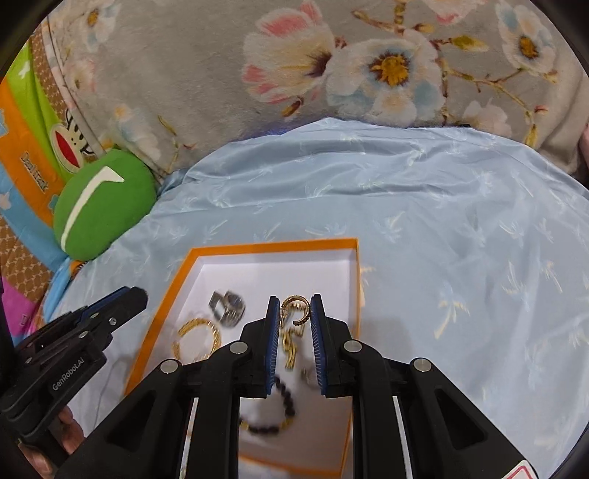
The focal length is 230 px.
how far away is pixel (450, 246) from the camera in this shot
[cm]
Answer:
21.0
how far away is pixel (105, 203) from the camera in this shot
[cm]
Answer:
41.7
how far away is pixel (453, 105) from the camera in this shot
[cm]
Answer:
28.9
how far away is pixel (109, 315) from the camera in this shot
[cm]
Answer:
10.2
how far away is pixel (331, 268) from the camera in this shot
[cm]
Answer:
23.7
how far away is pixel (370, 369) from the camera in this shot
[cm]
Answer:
6.4
